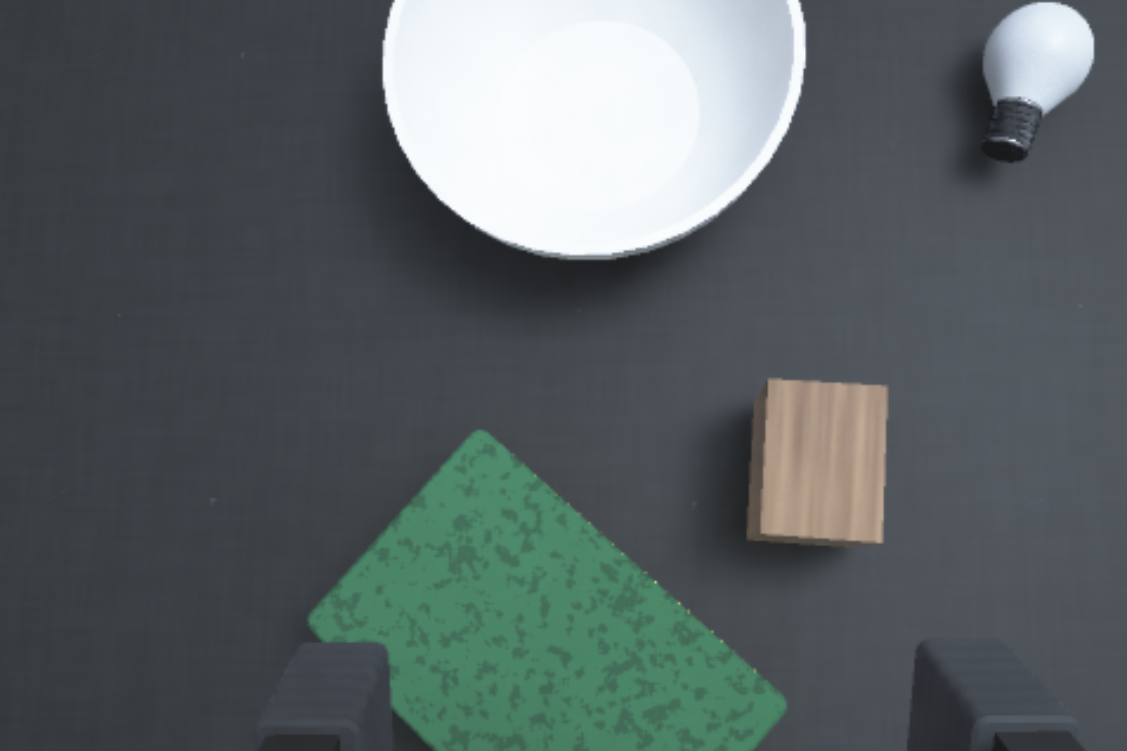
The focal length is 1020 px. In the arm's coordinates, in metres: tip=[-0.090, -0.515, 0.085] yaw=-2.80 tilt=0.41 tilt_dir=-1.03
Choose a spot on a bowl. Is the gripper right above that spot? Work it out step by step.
Bowl: at (591, 112)
Spot straight below the gripper: (653, 637)
Gap right in the image ≈ -0.017 m
Gap up in the image ≈ 0.164 m
Image right, in the arm's axes = (cos(yaw), sin(yaw)) = (cos(-2.80), sin(-2.80)) = (-0.942, -0.335)
Image up, in the arm's axes = (-sin(yaw), cos(yaw)) = (0.335, -0.942)
Move = gap right * image right + gap up * image up = -0.017 * (-0.942, -0.335) + 0.164 * (0.335, -0.942) = (0.071, -0.149) m
New position = tip + move = (-0.090, -0.515) + (0.071, -0.149) = (-0.019, -0.664) m
Length of the move = sqrt(0.071^2 + (-0.149)^2) = 0.165 m
Lined up (within 0.02 m)? 0.165 >= 0.02, so no
